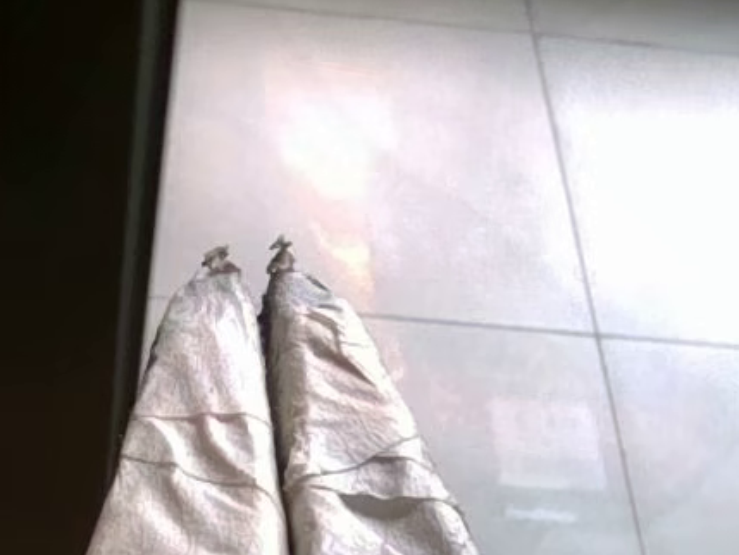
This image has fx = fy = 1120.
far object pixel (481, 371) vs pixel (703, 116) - pixel (703, 116)
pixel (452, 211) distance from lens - 1.80 m
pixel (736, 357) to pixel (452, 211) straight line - 0.46 m
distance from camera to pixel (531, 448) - 1.57 m
